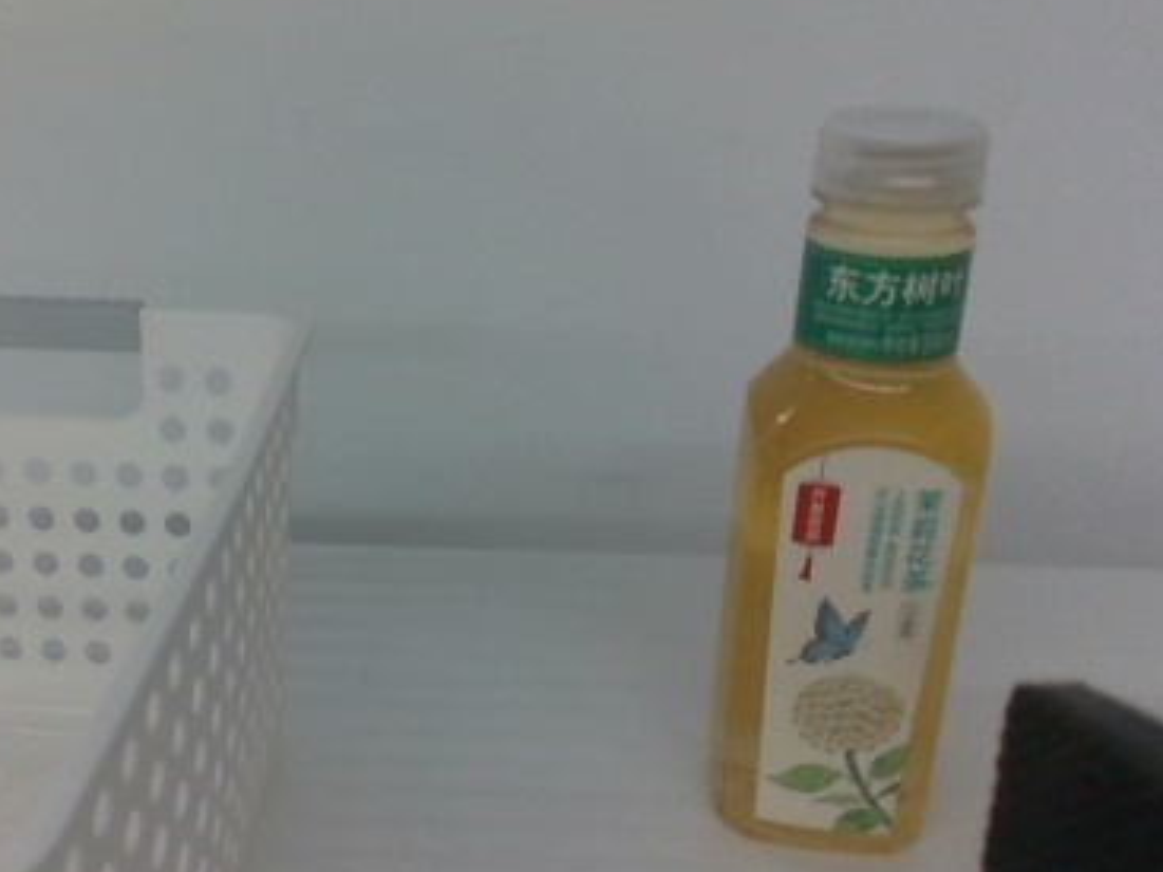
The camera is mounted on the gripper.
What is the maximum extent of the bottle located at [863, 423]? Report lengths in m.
0.203 m
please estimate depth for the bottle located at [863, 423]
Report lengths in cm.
36.1 cm
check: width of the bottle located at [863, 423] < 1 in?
nope
